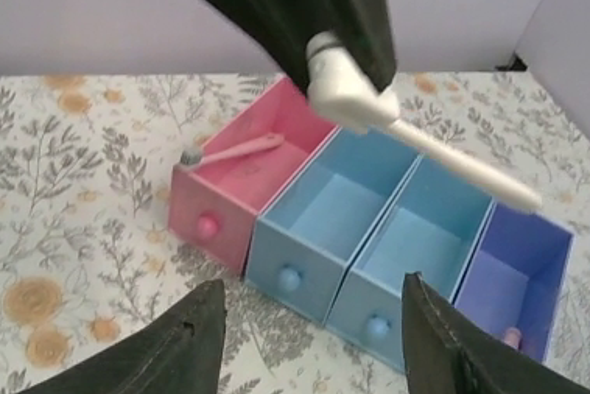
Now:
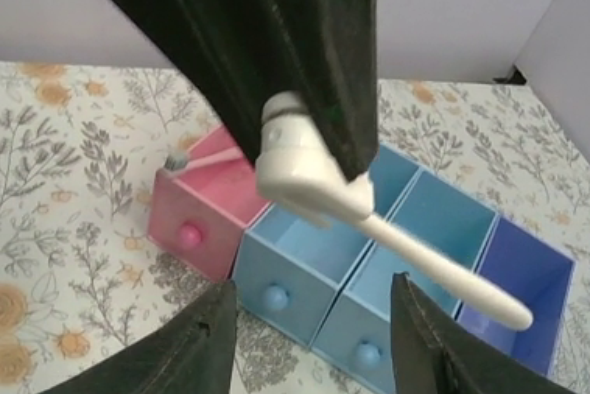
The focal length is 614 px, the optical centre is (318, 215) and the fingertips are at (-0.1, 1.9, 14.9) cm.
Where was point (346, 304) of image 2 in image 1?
[355, 281]
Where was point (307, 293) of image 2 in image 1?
[318, 273]
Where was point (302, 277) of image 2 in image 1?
[313, 258]
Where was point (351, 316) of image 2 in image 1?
[360, 293]
